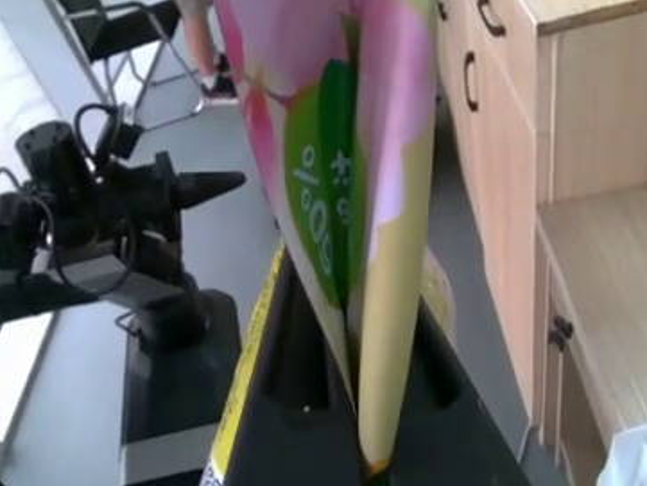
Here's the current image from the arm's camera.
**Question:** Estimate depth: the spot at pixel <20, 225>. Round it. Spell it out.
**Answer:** fifty-six centimetres

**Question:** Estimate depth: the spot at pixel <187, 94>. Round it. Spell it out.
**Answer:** three hundred two centimetres

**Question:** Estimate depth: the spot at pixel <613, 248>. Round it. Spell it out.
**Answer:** seventy-six centimetres

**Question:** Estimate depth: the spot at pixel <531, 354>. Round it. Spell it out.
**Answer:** one hundred four centimetres

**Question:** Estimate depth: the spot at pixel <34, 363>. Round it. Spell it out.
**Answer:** one hundred ninety-two centimetres

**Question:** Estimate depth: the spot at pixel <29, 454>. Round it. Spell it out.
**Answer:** one hundred sixty-five centimetres

